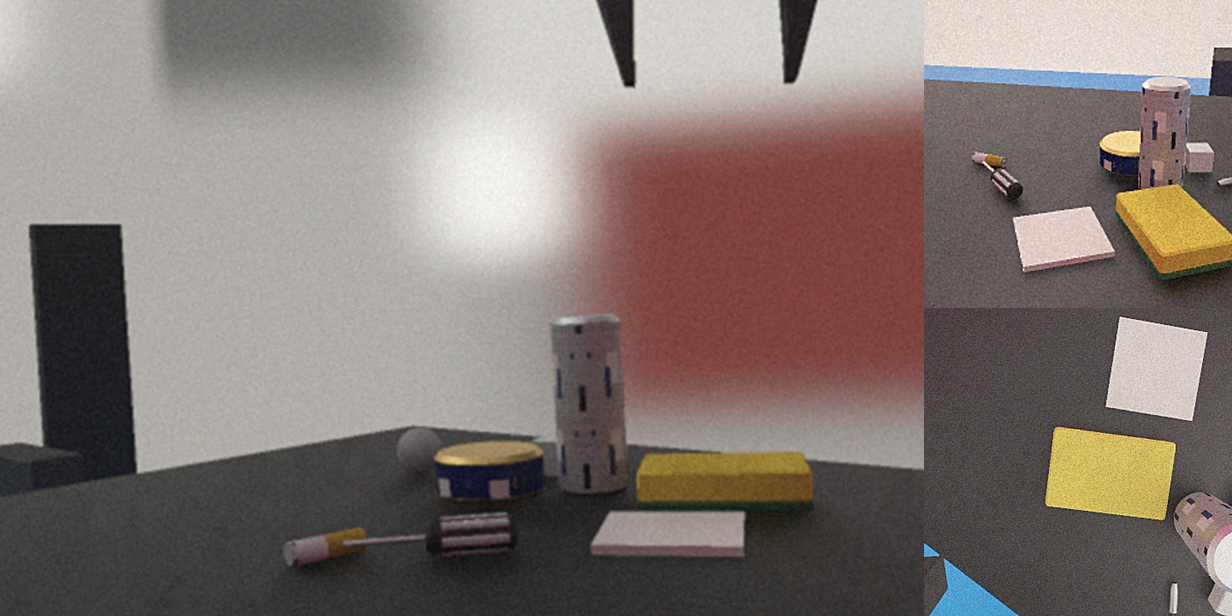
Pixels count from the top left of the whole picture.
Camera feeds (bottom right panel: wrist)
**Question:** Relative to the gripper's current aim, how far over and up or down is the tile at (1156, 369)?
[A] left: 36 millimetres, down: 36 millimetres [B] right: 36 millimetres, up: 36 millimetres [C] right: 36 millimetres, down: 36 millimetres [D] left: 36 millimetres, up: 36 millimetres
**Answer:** [B]

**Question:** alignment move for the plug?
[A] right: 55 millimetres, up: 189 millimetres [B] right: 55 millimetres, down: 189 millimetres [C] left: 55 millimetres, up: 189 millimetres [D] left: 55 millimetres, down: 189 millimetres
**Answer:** [B]

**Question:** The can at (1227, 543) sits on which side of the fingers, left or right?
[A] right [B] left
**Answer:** [A]

